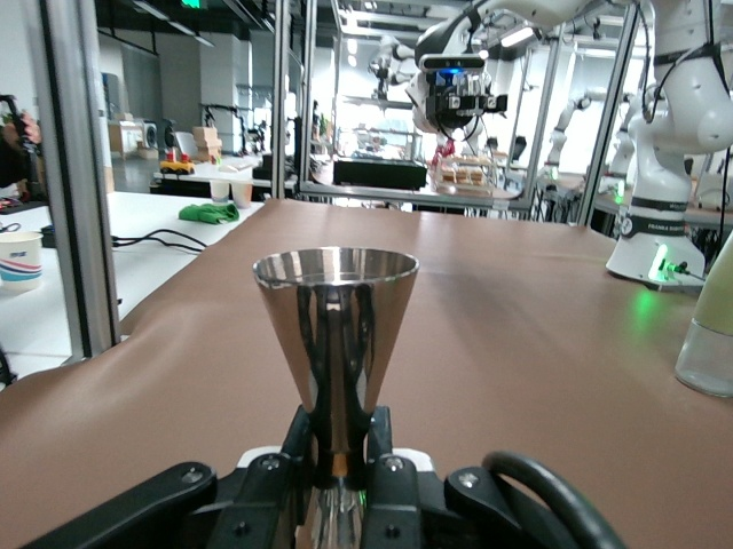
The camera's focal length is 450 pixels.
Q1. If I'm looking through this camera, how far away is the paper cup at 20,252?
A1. 27.7 inches.

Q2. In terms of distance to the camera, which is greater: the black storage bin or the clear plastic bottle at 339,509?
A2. The black storage bin.

